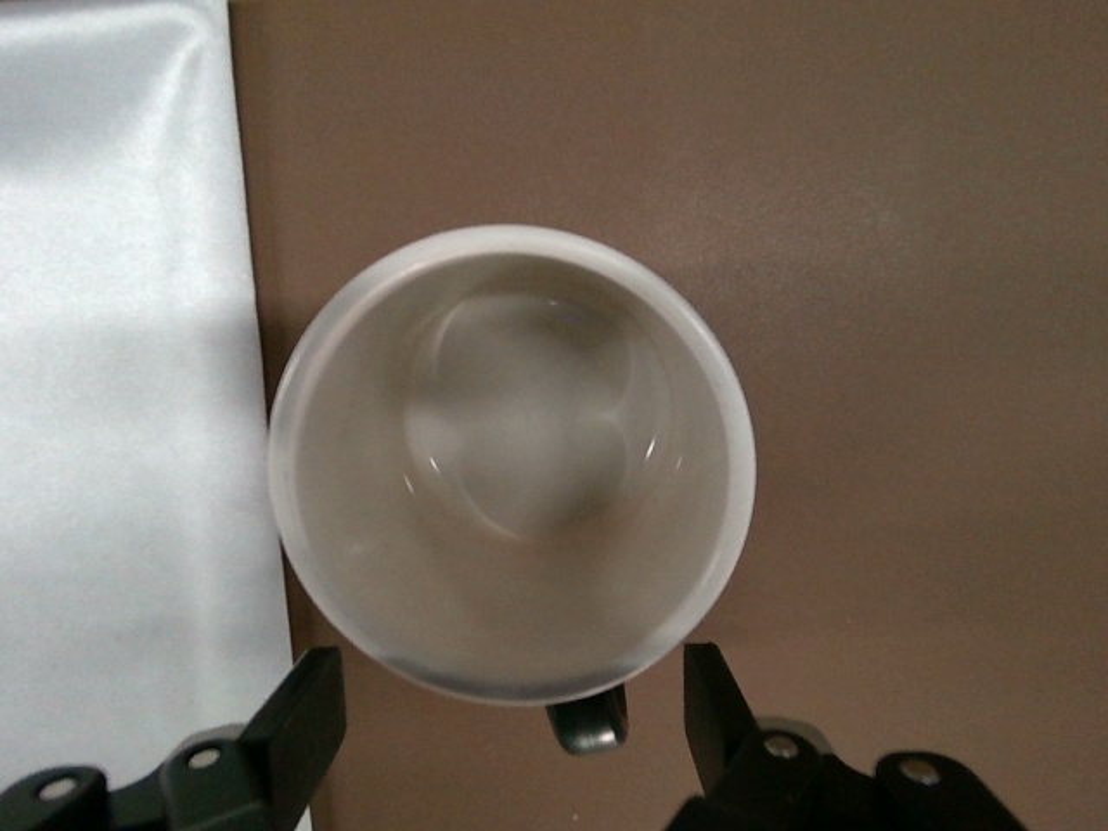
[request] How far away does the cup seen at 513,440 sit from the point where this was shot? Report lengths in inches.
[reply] About 8.3in.
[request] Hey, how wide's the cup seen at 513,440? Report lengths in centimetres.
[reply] About 9.4cm.
